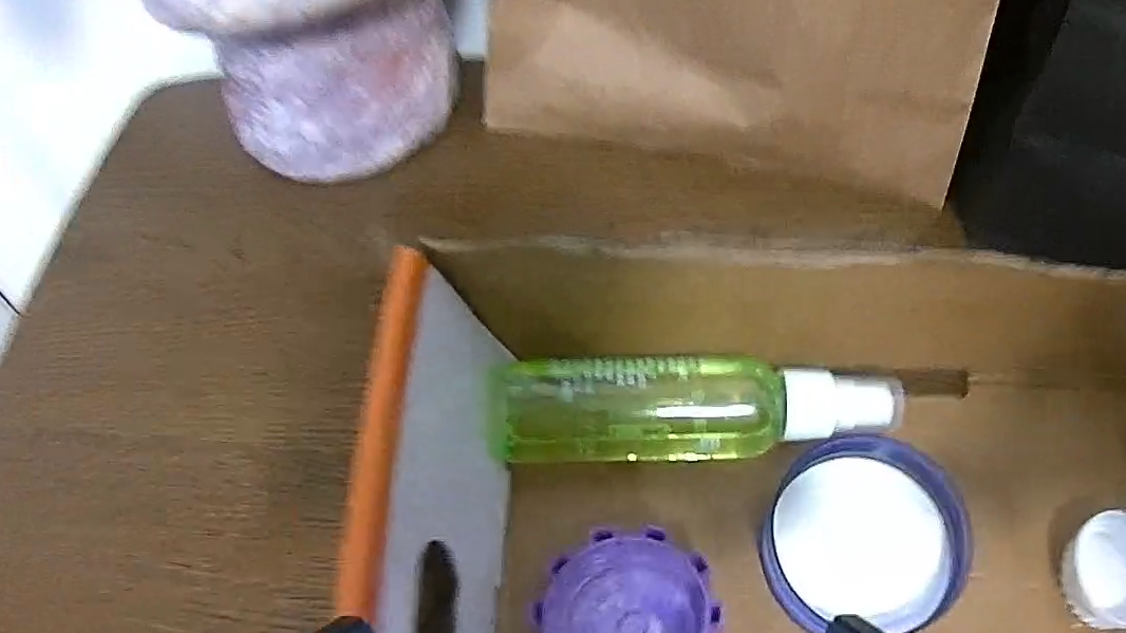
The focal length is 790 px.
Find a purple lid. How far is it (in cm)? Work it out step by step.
Position in the image: (622, 627)
Endpoints: (532, 620), (720, 615)
Span in the image = sqrt((720 - 532)^2 + (620 - 615)^2) = 188 px
Actual span ≈ 5.4 cm
Distance from the camera = focal length * actual span / span in the image = 790 * 5.4 / 188 = 22.7 cm
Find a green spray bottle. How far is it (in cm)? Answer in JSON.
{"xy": [638, 410], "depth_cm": 24.1}
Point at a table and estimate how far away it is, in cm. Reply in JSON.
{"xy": [182, 361], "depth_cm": 28.3}
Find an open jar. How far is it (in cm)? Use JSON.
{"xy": [859, 537], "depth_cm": 24.0}
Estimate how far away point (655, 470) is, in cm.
25.8
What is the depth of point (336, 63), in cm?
27.1
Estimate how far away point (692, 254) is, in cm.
22.2
